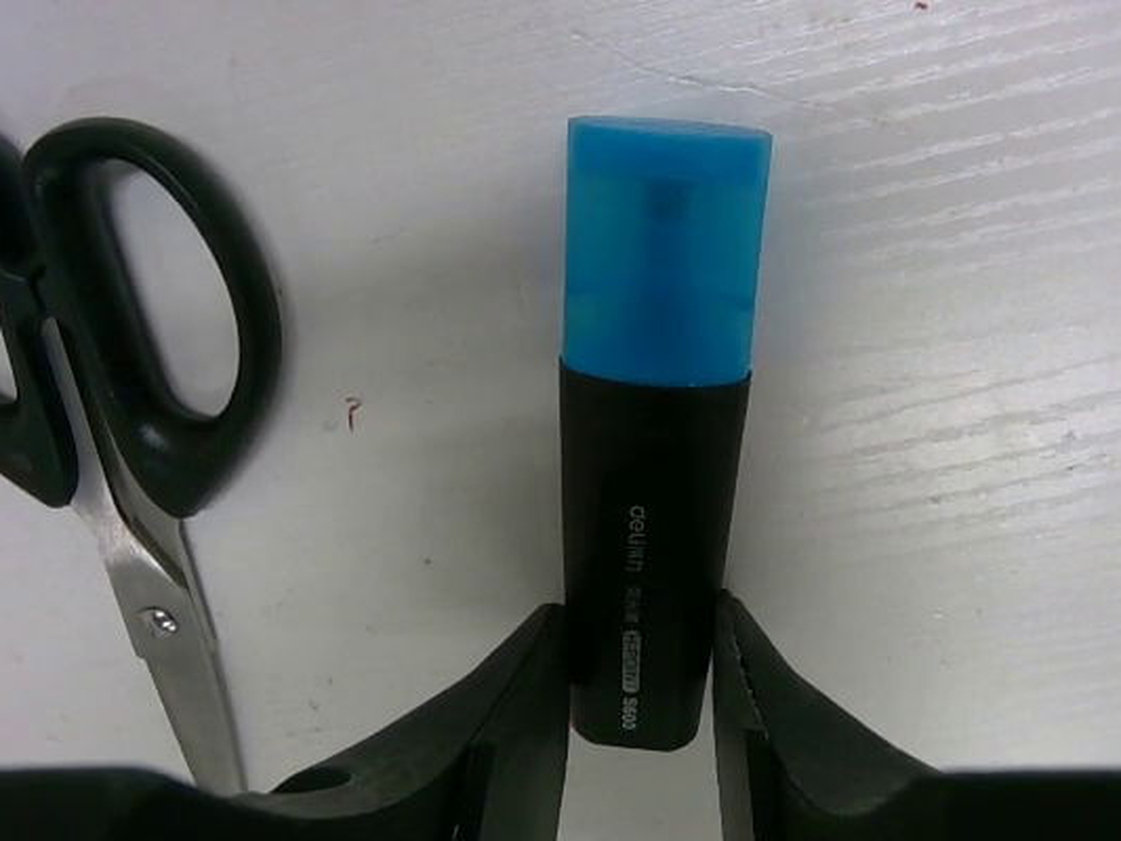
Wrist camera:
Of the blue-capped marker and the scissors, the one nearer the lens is the blue-capped marker.
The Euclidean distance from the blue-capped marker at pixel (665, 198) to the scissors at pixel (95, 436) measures 10.5cm.
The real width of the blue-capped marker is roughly 2.6cm.
